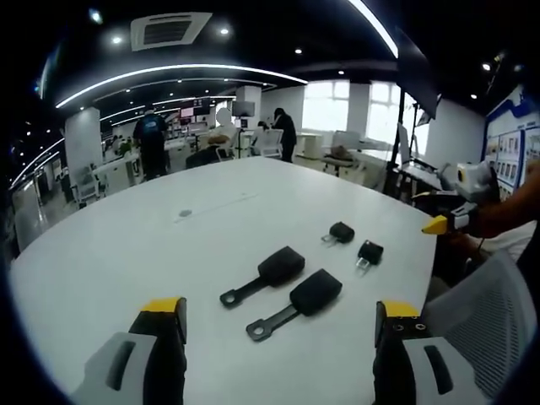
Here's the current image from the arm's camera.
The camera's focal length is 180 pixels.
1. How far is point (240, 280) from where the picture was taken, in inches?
11.6
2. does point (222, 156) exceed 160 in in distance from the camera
Nope
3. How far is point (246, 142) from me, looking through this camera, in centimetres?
385.7
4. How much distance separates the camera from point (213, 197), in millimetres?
613
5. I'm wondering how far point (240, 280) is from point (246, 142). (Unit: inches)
160.5
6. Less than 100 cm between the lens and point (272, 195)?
Yep
